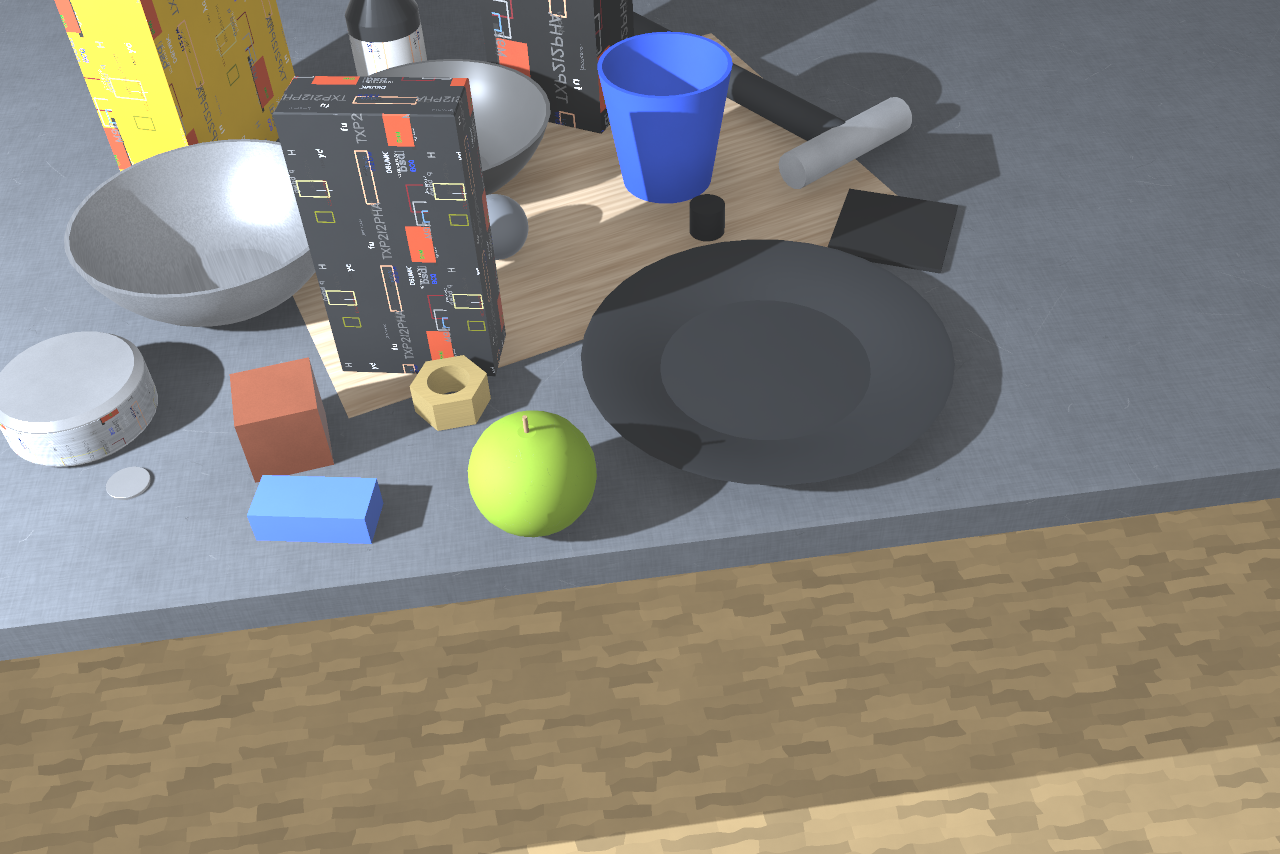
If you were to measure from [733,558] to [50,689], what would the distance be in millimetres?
1164

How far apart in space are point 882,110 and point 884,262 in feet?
0.49

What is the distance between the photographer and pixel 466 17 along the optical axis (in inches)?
42.34

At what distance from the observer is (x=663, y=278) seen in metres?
0.78

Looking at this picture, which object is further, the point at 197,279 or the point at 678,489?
the point at 197,279

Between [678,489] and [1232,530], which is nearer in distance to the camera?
[678,489]

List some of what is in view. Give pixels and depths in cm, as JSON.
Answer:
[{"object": "can", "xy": [75, 398], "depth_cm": 68.8}, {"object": "cap", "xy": [707, 217], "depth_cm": 81.6}]

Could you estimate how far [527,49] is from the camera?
2.978ft

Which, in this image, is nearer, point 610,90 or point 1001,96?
point 610,90

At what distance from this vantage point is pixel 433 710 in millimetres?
1461

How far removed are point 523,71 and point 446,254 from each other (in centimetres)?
29.9

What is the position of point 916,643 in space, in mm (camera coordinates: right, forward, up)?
(337, 1505, -264)

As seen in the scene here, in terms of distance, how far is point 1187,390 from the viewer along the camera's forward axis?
2.336ft

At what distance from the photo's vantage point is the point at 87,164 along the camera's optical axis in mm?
927

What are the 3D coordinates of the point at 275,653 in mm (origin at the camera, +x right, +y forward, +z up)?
(-450, 1527, -280)

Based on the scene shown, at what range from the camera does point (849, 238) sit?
821 mm

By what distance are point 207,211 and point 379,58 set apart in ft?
0.57

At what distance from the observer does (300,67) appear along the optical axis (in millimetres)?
1022
